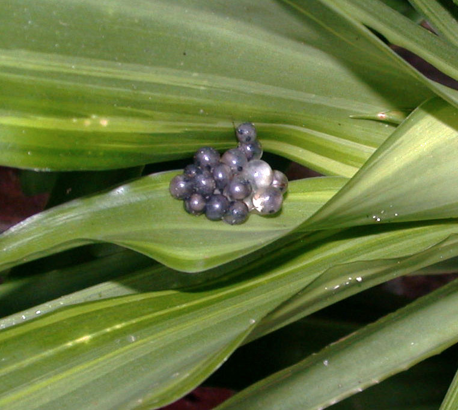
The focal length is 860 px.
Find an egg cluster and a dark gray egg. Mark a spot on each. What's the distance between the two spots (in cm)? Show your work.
Egg cluster: pixel (230, 181), depth ≈ 13.7 cm
Dark gray egg: pixel (206, 158), depth ≈ 13.6 cm
Offset across the image ≈ 0.5 cm
Depth offset = 13.7 − 13.6 = 0.1 cm
Total distance = √(offset across the image² + depth offset²) = √(0.5² + 0.1²) = 0.5 cm
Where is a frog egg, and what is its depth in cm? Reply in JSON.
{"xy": [258, 174], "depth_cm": 13.7}
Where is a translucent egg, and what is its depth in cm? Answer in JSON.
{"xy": [267, 200], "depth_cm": 13.3}
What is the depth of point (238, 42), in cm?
13.1
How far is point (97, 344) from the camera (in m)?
0.126
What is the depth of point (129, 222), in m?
0.127
